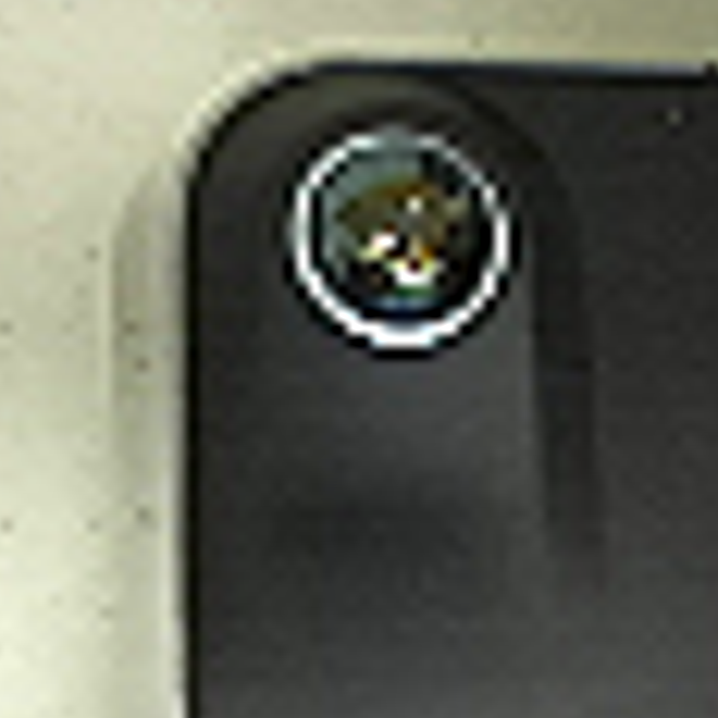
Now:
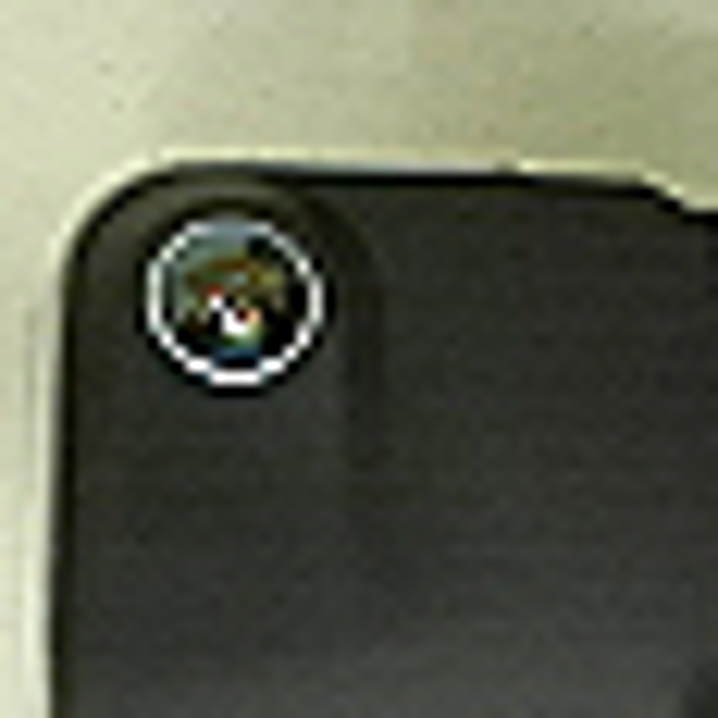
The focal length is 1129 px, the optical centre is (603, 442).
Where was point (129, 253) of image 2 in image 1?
[274, 175]
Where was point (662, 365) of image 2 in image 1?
out of view
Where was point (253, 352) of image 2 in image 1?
[432, 304]
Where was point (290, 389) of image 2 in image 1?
[471, 350]
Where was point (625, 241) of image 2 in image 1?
out of view
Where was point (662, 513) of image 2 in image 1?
out of view
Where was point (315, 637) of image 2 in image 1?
[509, 666]
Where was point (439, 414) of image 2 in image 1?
[649, 379]
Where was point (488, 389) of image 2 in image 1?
[707, 346]
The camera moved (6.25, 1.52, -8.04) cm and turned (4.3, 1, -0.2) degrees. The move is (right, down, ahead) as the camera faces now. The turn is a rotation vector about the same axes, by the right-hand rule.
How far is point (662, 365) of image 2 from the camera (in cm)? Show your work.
In image 1: out of view, so can't triangulate
Estimated depth: about 40.6 cm
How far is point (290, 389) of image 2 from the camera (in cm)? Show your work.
In image 1: (471, 350)
Lens distortion: small
Without the rotation = (471, 350) rotated by (-4.3, -1, 0.2) degrees = (452, 434)
Parallax in x = 452 - 290 = 162 px
Pixels from centre = 452 - 603 = -151 px
Depth = (focal length * move right - pixels from centre * move ahead) / parallax = (1129 * 6.25 - (-151) * (-8.04)) / 162 = (7056.25 - 1214.04) / 162 = 5842.21 / 162 = 36.1 cm
